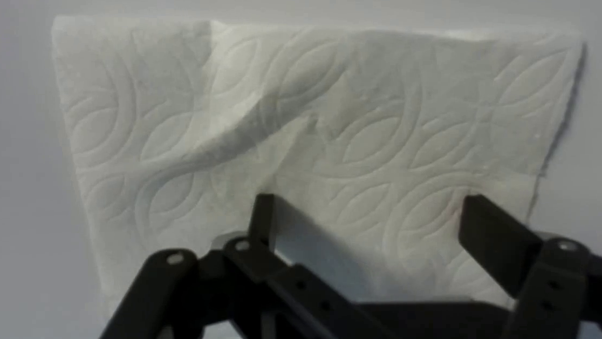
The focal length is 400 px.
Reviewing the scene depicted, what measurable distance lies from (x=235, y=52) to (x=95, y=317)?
14.3 centimetres

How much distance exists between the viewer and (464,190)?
0.16 metres

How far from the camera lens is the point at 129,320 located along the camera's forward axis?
8.8 cm

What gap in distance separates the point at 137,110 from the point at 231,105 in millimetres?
36

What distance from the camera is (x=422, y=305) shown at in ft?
0.31

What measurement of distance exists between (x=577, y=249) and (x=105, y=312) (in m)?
0.19

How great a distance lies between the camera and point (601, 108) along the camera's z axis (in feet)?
0.48

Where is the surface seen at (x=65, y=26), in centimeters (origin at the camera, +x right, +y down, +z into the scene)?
(-8.4, -5.1, 14.0)

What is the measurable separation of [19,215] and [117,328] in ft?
0.39

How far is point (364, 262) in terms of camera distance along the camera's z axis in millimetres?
169

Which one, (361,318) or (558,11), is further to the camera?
(558,11)

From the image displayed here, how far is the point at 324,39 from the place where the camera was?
0.14 m

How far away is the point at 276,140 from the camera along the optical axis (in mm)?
151

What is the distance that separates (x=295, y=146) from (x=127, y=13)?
0.251ft

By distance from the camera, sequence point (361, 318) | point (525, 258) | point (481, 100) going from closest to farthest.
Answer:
point (361, 318), point (525, 258), point (481, 100)

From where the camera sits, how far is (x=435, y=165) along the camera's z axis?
152 mm

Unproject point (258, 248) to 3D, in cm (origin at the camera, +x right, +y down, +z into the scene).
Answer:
(-1.3, 2.3, 11.7)

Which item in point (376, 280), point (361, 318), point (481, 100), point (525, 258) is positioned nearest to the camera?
point (361, 318)

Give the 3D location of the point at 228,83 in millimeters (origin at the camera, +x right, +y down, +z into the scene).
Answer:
(-26, -32, 144)

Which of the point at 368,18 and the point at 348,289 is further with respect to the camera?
the point at 348,289

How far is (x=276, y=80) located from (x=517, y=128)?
9.0 centimetres

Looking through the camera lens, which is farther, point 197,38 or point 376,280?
point 376,280

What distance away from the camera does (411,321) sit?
0.09 m
